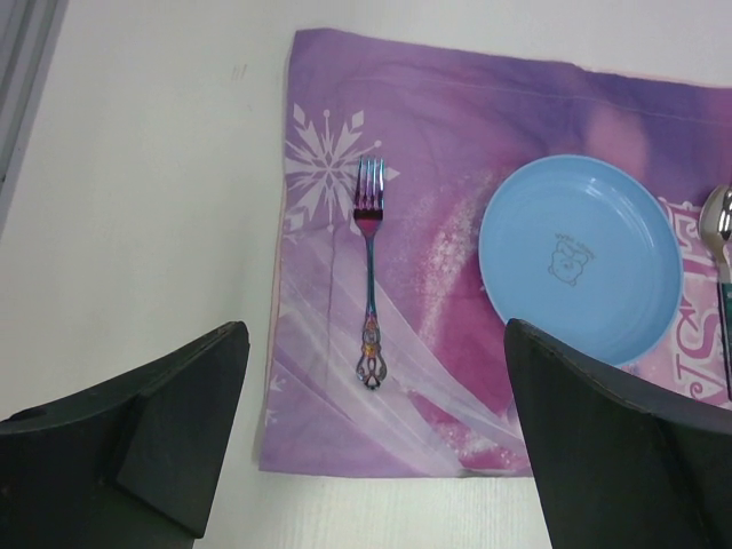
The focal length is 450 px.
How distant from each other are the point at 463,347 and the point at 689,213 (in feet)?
0.934

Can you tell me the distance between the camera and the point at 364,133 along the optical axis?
426mm

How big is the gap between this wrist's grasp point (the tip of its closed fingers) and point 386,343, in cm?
24.2

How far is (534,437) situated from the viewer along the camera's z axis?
0.401ft

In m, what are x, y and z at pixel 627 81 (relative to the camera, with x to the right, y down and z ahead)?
(0.279, -0.211, 0.482)

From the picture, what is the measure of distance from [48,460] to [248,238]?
13.43 inches

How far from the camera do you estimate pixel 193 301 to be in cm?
37.4

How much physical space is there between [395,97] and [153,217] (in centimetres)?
25.1

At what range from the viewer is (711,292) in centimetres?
43.9

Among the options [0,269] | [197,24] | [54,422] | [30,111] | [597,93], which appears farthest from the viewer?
[597,93]

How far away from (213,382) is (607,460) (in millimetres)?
95

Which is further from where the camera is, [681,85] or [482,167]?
[681,85]

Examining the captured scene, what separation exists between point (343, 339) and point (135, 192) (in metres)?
0.221

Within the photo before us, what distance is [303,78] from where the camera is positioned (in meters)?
0.430

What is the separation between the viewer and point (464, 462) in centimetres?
37.0

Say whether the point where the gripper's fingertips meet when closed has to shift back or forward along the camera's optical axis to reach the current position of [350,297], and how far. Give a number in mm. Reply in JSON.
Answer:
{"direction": "forward", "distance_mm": 242}

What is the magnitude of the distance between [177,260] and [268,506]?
0.702 ft

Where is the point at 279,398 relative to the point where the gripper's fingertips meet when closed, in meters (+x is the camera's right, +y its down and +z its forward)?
(-0.077, 0.082, 0.217)

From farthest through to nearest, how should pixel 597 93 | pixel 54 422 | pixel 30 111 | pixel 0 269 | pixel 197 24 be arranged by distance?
pixel 597 93, pixel 197 24, pixel 30 111, pixel 0 269, pixel 54 422

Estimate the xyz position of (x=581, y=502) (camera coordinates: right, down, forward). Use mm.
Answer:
(45, 49, 95)

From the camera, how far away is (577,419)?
0.096 meters

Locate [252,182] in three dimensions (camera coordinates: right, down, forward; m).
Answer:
(-0.108, -0.084, 0.402)

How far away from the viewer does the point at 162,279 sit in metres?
0.373

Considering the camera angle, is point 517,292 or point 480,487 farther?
point 517,292

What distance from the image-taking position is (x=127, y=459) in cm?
8.0

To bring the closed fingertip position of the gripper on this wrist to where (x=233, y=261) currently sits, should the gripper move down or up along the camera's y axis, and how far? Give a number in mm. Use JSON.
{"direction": "up", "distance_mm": 31}

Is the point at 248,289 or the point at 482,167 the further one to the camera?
the point at 482,167
